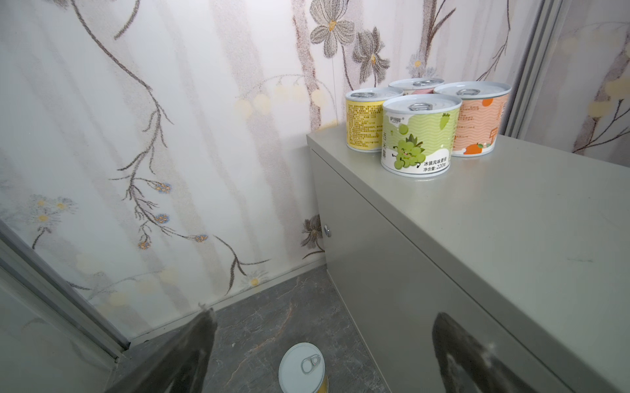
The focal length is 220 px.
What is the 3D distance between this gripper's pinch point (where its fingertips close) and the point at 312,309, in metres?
0.450

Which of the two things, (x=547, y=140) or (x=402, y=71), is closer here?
(x=402, y=71)

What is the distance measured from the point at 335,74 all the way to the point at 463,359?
0.480m

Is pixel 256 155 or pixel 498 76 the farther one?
pixel 498 76

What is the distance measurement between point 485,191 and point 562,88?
69.6 centimetres

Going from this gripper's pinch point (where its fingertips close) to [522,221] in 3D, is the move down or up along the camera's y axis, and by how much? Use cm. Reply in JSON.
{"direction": "up", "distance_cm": 3.2}

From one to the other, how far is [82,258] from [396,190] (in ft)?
1.851

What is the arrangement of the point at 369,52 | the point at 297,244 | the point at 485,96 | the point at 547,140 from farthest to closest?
the point at 547,140 > the point at 297,244 > the point at 369,52 > the point at 485,96

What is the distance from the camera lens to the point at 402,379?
0.295 meters

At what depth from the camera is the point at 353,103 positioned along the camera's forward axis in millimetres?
274

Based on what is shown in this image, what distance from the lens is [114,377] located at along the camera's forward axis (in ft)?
1.487

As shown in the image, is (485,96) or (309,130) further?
(309,130)

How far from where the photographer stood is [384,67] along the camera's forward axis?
49.4 centimetres

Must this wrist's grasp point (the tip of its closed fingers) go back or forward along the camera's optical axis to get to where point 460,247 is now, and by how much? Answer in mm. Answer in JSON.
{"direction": "forward", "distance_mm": 54}

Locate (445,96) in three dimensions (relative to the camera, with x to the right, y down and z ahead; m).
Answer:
(0.131, -0.098, 0.235)

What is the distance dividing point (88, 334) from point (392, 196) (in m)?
0.641

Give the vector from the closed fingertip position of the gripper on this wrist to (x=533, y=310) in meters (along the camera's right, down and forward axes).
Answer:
(0.107, 0.004, 0.017)

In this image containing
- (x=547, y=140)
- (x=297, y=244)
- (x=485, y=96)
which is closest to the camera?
(x=485, y=96)

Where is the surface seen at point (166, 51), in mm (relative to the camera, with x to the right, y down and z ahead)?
(-241, -206, 339)

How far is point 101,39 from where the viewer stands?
0.307 m

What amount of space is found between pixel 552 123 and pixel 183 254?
1.034 meters

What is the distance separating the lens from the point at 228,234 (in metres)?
0.510

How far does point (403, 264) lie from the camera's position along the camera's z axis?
207mm

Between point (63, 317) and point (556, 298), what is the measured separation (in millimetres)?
687

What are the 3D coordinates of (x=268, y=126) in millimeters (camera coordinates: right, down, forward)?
(-109, -130, 449)

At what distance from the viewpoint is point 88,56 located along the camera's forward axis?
1.010 ft

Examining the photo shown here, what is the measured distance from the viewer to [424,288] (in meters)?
0.185
